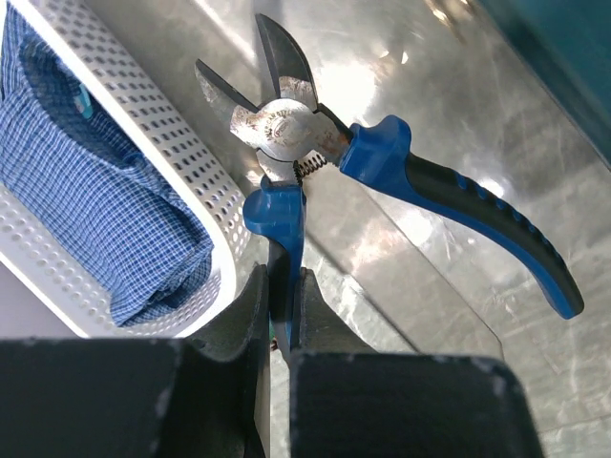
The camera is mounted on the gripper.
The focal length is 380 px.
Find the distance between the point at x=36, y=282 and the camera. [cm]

~36.7 cm.

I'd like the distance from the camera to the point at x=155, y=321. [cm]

~38.6 cm.

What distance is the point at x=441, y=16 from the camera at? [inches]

~9.2 in.

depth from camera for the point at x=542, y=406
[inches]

~13.4 in.

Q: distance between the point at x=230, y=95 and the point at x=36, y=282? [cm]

~36.7 cm.

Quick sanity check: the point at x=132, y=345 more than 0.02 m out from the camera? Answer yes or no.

Yes.

